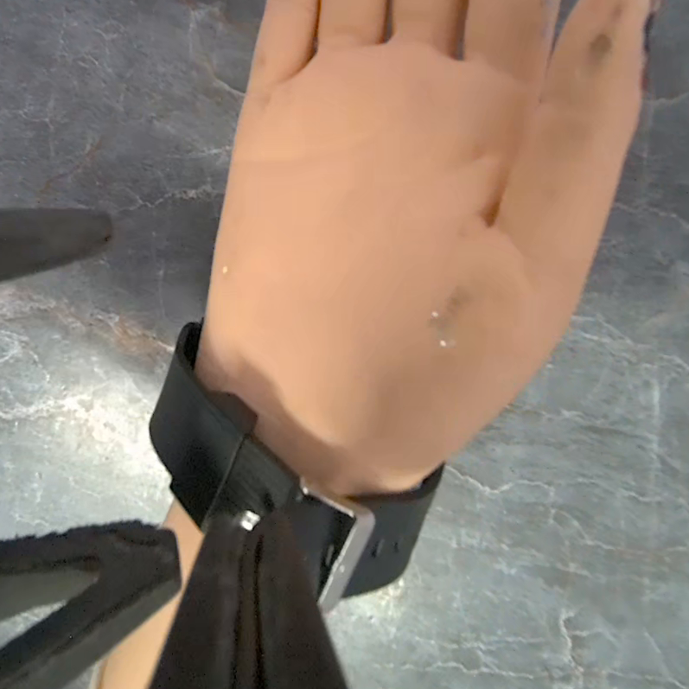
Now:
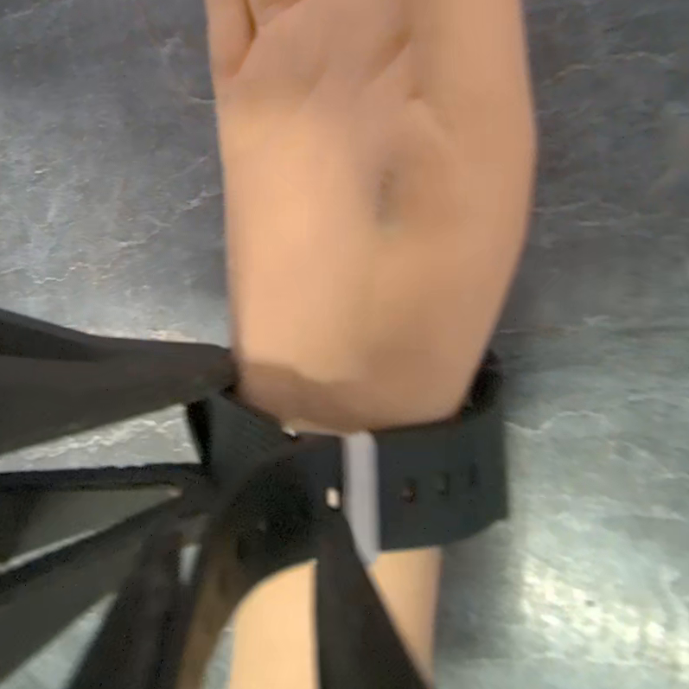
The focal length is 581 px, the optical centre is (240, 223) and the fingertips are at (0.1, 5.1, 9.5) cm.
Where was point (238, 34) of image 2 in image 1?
[297, 41]
